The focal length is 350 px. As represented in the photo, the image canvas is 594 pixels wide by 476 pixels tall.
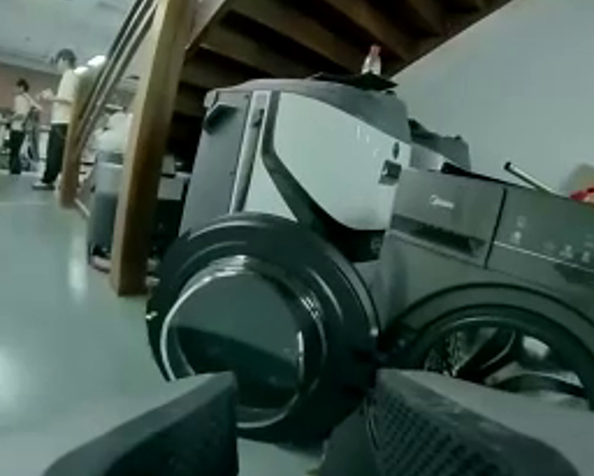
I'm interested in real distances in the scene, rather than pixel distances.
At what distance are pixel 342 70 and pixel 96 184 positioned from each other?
5.657 ft

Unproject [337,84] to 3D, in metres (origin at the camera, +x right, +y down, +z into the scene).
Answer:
(0.120, -0.456, 0.975)

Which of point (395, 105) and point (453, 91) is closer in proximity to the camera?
point (395, 105)

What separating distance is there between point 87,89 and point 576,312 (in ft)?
12.955

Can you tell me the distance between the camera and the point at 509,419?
6.3cm

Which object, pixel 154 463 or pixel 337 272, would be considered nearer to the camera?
pixel 154 463

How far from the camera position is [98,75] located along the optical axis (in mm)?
2631

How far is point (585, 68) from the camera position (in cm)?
143.9

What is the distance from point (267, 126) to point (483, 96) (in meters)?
1.514

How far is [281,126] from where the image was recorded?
992 millimetres

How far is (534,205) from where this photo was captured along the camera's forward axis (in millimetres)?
488

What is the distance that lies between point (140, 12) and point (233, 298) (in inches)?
90.41

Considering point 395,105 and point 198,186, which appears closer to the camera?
point 395,105

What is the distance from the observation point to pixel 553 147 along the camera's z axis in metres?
1.594

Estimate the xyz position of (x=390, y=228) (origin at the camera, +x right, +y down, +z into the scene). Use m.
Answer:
(0.186, -0.017, 0.680)

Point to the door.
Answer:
[251,337]

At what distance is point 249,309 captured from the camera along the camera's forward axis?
2.135 ft

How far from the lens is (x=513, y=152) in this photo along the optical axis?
1.725m
